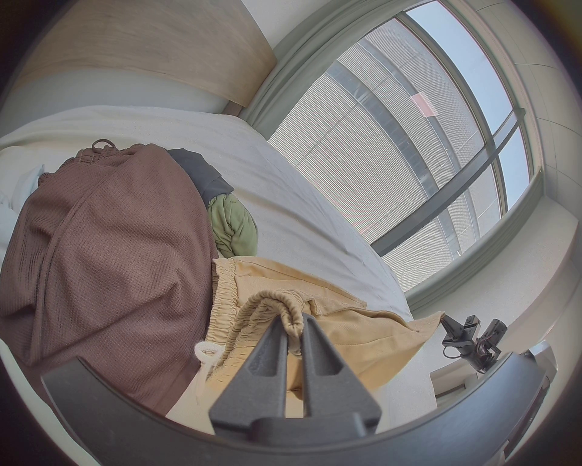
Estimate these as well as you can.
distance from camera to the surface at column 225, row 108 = 80.2 cm
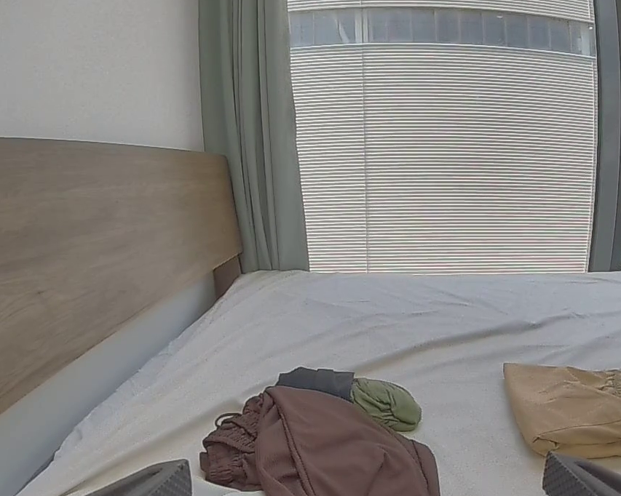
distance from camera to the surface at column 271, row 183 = 143.7 cm
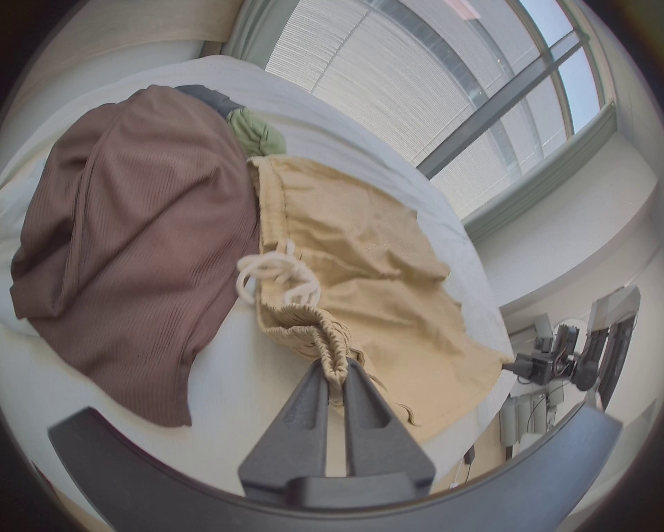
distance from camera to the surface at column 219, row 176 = 14.9 cm
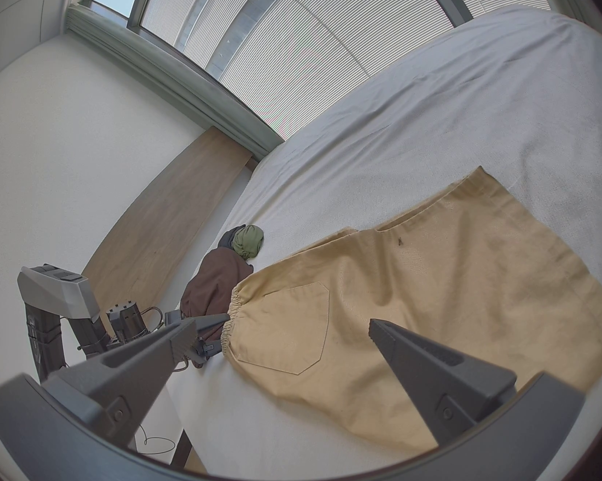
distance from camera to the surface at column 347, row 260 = 24.1 cm
